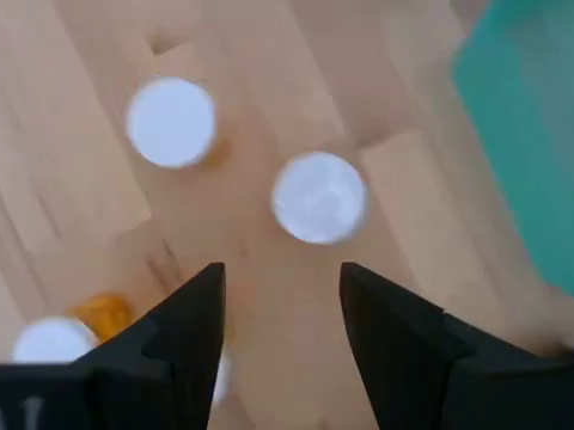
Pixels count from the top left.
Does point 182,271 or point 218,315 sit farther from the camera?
Point 182,271.
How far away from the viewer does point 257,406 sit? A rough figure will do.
25 centimetres.
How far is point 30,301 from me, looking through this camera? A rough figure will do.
25 centimetres.
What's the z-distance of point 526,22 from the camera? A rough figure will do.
25 centimetres.
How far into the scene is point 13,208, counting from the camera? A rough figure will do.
25 centimetres.
